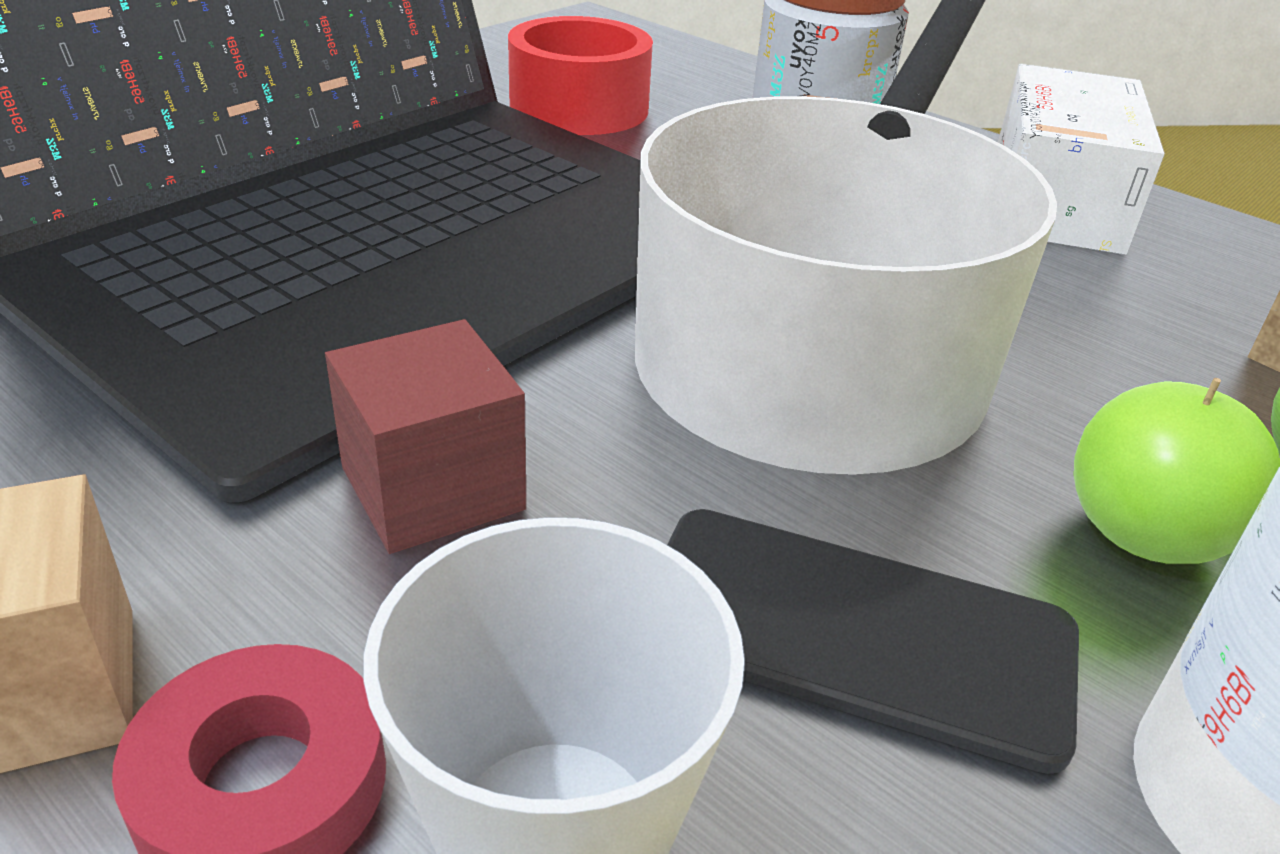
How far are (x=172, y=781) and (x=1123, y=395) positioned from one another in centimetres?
34.0

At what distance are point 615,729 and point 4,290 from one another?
0.37 metres

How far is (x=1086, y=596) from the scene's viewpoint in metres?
0.38

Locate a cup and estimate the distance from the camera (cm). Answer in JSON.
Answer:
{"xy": [553, 688], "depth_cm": 30.3}

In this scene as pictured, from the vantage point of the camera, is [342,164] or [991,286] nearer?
[991,286]

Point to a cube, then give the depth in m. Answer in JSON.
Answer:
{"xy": [429, 432], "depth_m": 0.357}

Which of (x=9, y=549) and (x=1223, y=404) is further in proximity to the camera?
(x=1223, y=404)

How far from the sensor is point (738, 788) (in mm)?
310

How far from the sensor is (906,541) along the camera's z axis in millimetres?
399

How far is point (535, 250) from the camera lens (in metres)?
0.54

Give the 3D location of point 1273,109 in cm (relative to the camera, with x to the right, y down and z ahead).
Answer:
(188.3, -94.4, 313.2)

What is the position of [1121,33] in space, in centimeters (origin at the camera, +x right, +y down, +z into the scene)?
(132.6, -108.4, 290.3)

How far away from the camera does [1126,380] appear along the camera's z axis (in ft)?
1.63

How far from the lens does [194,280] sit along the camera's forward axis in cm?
49.6

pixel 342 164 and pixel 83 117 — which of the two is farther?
pixel 342 164

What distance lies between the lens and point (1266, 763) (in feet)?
0.88

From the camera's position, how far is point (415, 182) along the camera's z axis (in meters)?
0.59

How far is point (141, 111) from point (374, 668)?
0.42m

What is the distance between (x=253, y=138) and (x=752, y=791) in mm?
459
